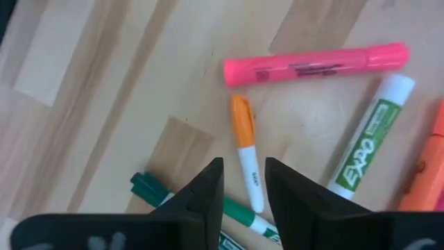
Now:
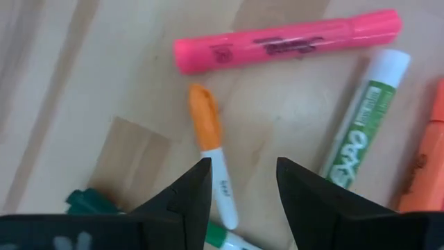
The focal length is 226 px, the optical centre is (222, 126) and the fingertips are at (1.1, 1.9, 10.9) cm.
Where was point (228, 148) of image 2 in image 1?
[260, 146]
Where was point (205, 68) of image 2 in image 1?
[246, 84]
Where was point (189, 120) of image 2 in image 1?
[229, 122]
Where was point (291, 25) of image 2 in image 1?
[318, 53]
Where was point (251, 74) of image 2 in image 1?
[282, 89]
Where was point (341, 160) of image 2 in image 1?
[353, 161]
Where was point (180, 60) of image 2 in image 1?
[227, 77]
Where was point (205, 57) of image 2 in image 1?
[248, 76]
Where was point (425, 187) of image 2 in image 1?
[423, 189]
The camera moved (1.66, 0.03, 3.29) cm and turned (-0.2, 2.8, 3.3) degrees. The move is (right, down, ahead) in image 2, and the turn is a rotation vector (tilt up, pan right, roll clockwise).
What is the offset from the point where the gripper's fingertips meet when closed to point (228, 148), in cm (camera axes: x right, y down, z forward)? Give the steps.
In image 1: (260, 146)
Lens distortion: small
With the camera's turn undone = (260, 146) rotated by (0.2, -2.8, -3.3) degrees = (250, 143)
Shift in x = 250 - 228 = 22 px
Pixels from centre = 250 - 222 = 28 px
Depth = (focal length * move right - pixels from centre * move ahead) / shift = (226 * 1.66 - 28 * 3.29) / 22 = (375.16 - 92.12) / 22 = 283.04 / 22 = 12.9 cm
Right of the camera = (x - centre x) * depth / focal length = (228 - 222) * 12.9 / 226 = 0.3 cm
Down from the camera = (y - centre y) * depth / focal length = (148 - 126) * 12.9 / 226 = 1.3 cm
From the fingertips = (right, down, depth) - fingertips = (0.3, 1.3, 12.9) - (1.1, 1.9, 10.9) = (-0.8, -0.6, 2.0) cm
Would the fingertips close on that exact spot? no
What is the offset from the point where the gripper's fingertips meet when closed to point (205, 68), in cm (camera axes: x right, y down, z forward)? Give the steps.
In image 1: (246, 84)
Lens distortion: small
With the camera's turn undone = (246, 84) rotated by (0.2, -2.8, -3.3) degrees = (232, 82)
Shift in x = 232 - 205 = 27 px
Pixels from centre = 232 - 222 = 10 px
Depth = (focal length * move right - pixels from centre * move ahead) / shift = (226 * 1.66 - 10 * 3.29) / 27 = (375.16 - 32.9) / 27 = 342.26 / 27 = 12.7 cm
Right of the camera = (x - centre x) * depth / focal length = (205 - 222) * 12.7 / 226 = -1.0 cm
Down from the camera = (y - centre y) * depth / focal length = (68 - 126) * 12.7 / 226 = -3.3 cm
From the fingertips = (right, down, depth) - fingertips = (-1.0, -3.3, 12.7) - (1.1, 1.9, 10.9) = (-2.1, -5.2, 1.8) cm
Would the fingertips close on that exact spot? no
